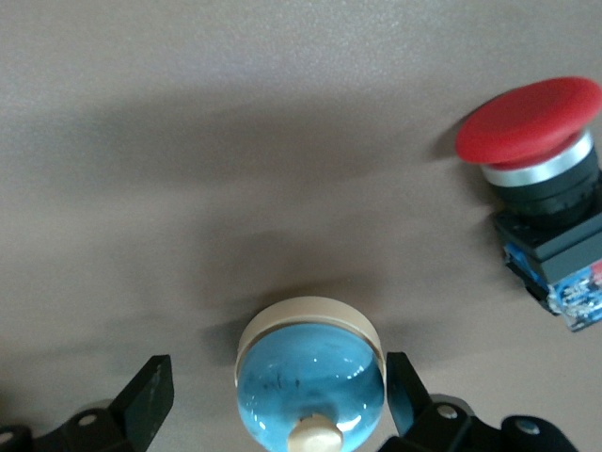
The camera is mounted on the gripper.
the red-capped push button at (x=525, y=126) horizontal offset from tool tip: Right 7 centimetres
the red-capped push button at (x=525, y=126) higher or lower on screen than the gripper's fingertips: Higher
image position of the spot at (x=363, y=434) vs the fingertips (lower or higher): Lower
